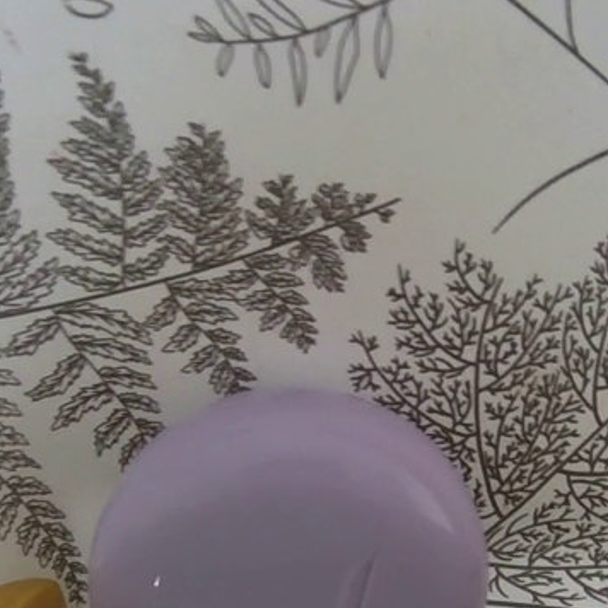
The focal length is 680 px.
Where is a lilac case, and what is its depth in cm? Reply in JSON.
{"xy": [287, 566], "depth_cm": 7.6}
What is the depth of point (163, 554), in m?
0.08
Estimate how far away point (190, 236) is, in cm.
8.4
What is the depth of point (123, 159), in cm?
8.0
